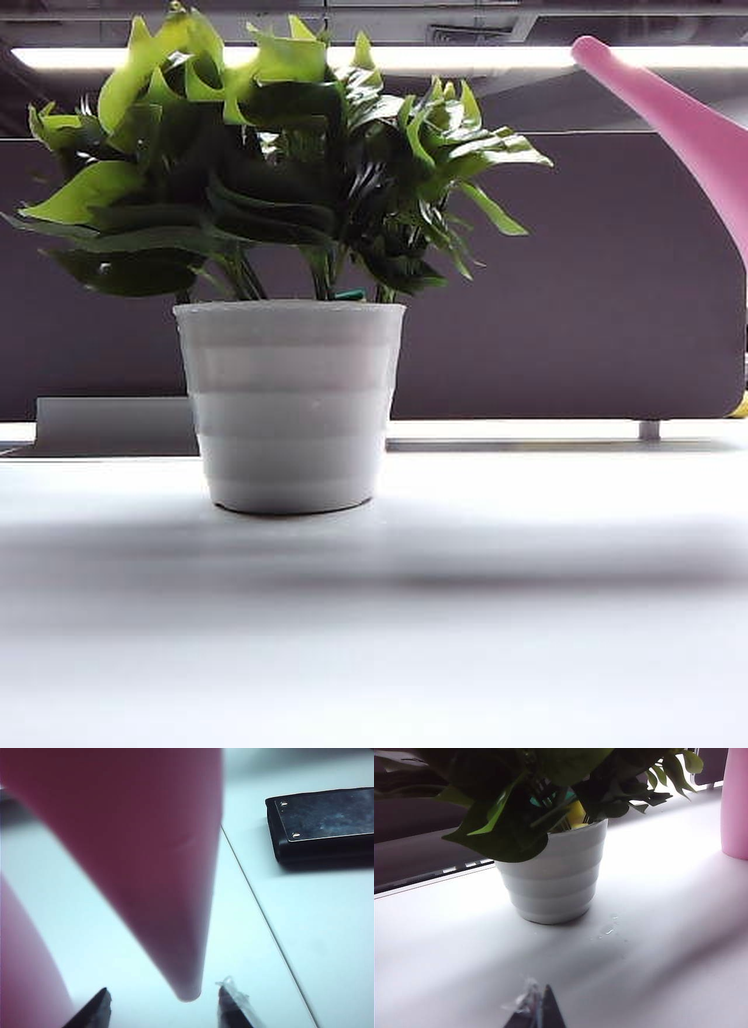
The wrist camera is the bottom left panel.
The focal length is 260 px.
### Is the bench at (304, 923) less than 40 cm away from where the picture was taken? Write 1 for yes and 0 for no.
1

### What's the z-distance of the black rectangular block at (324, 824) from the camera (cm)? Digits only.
23.8

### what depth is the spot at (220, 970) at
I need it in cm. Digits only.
19.2

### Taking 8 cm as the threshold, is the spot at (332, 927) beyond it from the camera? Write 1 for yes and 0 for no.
1

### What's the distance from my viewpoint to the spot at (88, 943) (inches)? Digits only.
8.6

